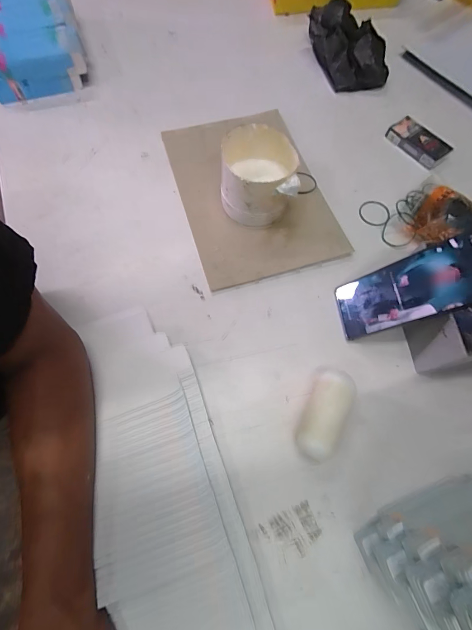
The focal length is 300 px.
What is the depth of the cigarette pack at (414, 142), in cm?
49.0
